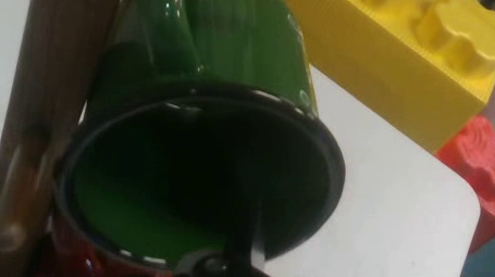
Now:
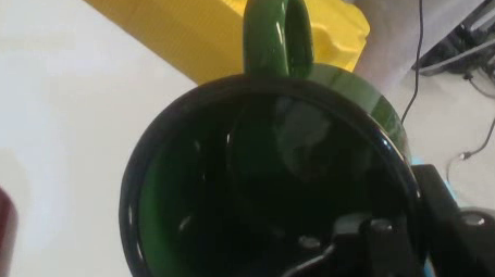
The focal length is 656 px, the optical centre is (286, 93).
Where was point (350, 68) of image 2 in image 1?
[493, 79]
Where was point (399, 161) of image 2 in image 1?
moved
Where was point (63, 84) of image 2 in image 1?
hidden
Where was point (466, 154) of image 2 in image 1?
out of view
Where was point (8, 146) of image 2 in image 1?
hidden
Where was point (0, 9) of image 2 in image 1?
hidden
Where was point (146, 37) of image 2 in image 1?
hidden
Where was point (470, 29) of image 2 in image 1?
out of view
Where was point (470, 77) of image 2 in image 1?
out of view
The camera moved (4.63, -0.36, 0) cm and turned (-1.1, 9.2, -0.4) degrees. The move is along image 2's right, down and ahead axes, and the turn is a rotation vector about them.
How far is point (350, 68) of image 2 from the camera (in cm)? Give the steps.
In image 1: (493, 79)
Lens distortion: small
With the camera's turn undone = (493, 79) rotated by (1.1, -9.2, 0.4) degrees = (382, 68)
Parallax in x = 382 - 350 = 32 px
Pixels from centre = 382 - 286 = 96 px
Depth = (focal length · move right - pixels from centre · move ahead) / parallax = (656 · 4.63 - 96 · 0) / 32 = (3037.28 - 0) / 32 = 3037.28 / 32 = 94.9 cm
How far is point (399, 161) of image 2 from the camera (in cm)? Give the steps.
In image 1: it moved, so can't triangulate
Depth by eye ≈ 16.7 cm
